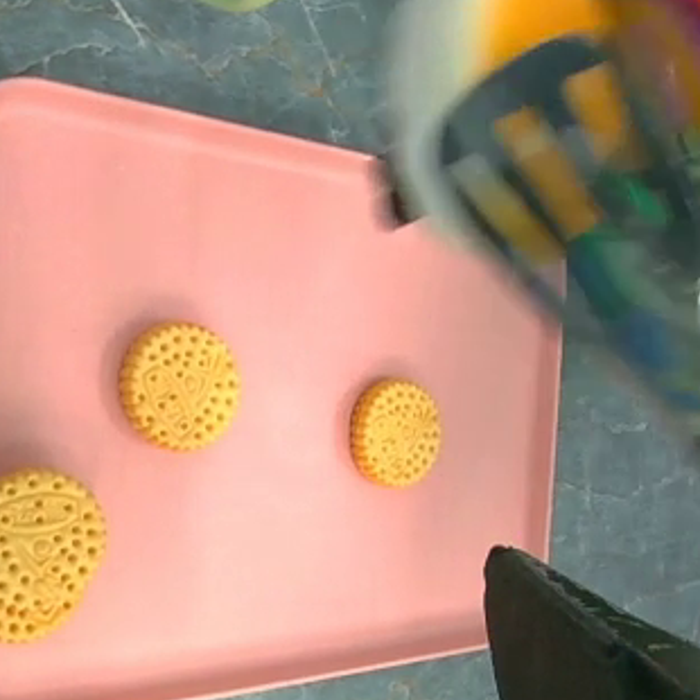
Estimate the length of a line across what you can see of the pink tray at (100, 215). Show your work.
Real size ≈ 22.2 cm
Edge pixels: (241, 693), (249, 130)
Size in the image = √((249 − 241)² + (693 − 130)²) = 563 px
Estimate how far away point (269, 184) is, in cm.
35.2
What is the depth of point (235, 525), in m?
0.359
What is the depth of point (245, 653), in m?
0.367
